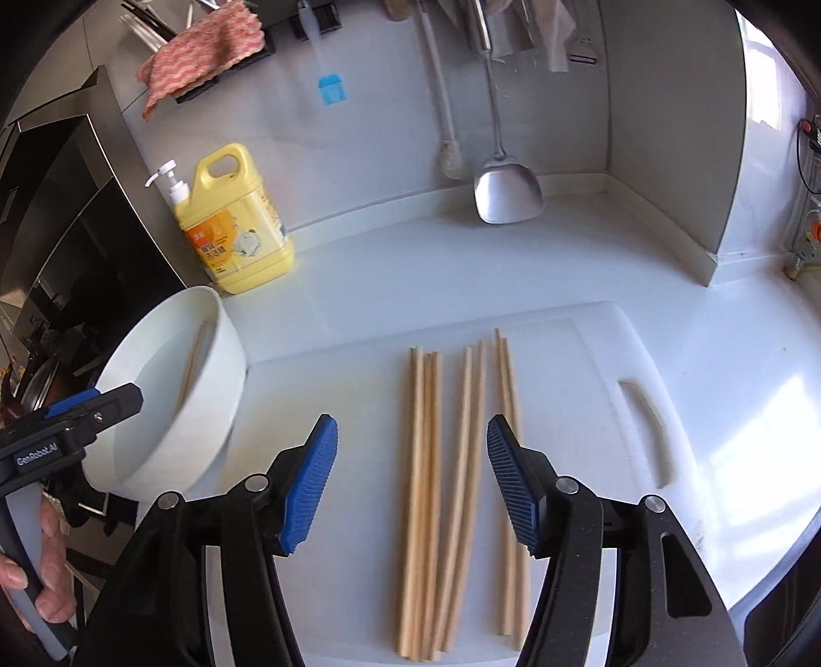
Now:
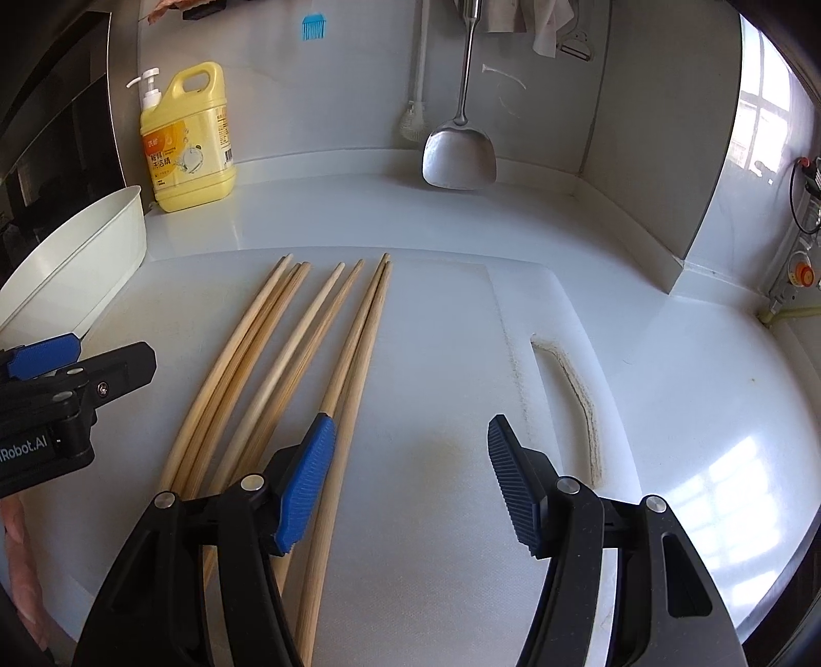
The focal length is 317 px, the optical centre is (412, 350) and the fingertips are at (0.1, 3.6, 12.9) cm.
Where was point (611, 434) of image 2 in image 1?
[678, 447]
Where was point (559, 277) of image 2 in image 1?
[624, 309]
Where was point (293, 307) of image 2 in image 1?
[448, 398]
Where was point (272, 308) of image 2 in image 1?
[431, 403]
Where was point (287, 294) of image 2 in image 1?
[436, 386]
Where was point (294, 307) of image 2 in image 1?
[448, 397]
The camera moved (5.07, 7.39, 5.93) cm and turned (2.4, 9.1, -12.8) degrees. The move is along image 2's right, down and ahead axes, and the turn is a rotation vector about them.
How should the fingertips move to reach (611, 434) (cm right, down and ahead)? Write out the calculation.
In image 1: (678, 447)
Lens distortion: too large to triangulate
Depth by eye ~ 13.9 cm
Right of the camera ~ 10.5 cm
Down from the camera ~ 4.5 cm
From the fingertips = (right, down, depth) - fingertips = (10.5, 4.5, 13.9) - (0.1, 3.6, 12.9) = (10.4, 0.9, 1.0) cm
If I closed now, would that point be between the fingertips? no
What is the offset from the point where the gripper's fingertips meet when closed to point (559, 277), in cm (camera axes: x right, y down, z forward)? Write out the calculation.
In image 1: (624, 309)
Lens distortion: too large to triangulate
Depth by eye ~ 25.0 cm
Right of the camera ~ 12.8 cm
Down from the camera ~ -6.4 cm
From the fingertips = (right, down, depth) - fingertips = (12.8, -6.4, 25.0) - (0.1, 3.6, 12.9) = (12.7, -10.0, 12.1) cm
If I closed now, would that point be between the fingertips? no
